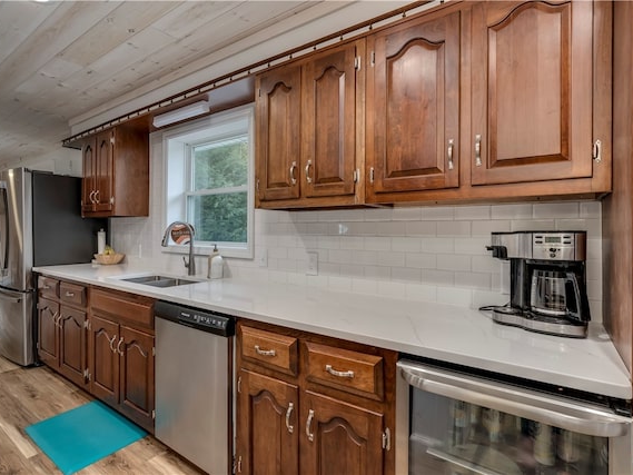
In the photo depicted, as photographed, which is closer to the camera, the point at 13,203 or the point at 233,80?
the point at 233,80

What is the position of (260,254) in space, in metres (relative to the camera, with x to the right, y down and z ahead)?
(-0.39, 0.12, 2.44)

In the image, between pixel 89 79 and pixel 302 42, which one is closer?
pixel 302 42

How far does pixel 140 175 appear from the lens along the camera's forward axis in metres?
3.29

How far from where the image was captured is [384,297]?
73.5 inches

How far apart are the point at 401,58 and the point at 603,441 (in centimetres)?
149

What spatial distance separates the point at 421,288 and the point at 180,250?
215 centimetres

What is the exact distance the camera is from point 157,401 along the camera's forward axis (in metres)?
2.02

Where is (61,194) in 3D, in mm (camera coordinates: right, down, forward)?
(-2507, -428, 3462)

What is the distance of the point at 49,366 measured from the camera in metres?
3.19

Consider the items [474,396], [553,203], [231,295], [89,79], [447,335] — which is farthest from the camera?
[89,79]

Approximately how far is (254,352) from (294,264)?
31.7 inches

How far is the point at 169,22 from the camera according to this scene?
2.09 meters

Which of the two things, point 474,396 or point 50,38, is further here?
point 50,38

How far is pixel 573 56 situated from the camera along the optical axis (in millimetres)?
1128

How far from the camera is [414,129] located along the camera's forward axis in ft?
4.77

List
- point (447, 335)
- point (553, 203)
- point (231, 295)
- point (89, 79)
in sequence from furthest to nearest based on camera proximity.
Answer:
point (89, 79) → point (231, 295) → point (553, 203) → point (447, 335)

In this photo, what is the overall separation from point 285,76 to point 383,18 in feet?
1.84

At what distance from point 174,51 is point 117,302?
176cm

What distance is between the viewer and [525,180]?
1220 millimetres

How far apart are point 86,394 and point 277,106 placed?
8.68 feet

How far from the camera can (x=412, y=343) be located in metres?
1.15

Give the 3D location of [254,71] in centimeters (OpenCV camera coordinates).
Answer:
(-36, -98, 205)
